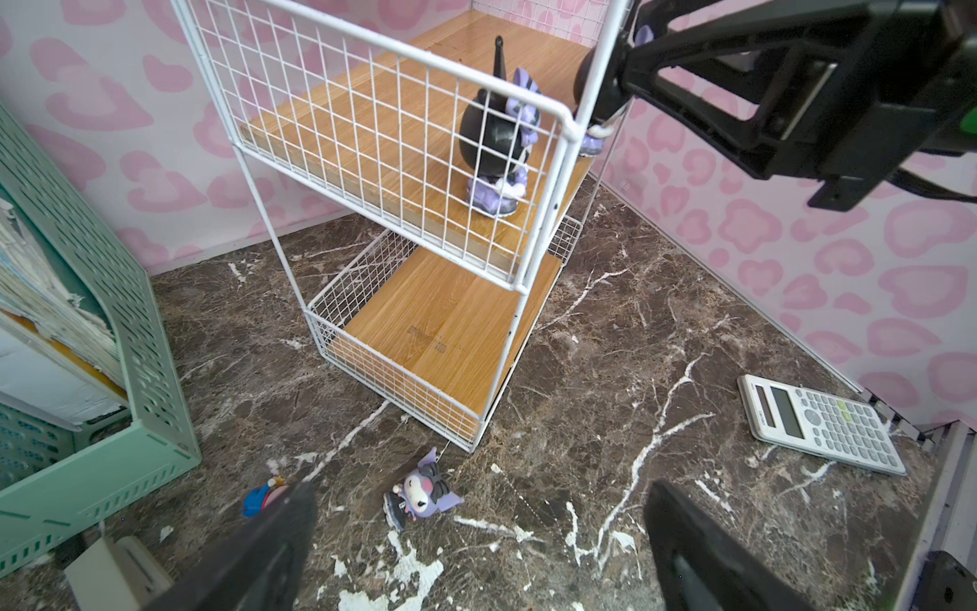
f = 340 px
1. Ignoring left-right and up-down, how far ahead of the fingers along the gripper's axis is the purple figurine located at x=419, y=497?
13.0 cm from the fingertips.
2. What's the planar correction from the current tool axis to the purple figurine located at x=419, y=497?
5.1 cm to the left and 18.4 cm down, then it's aligned.
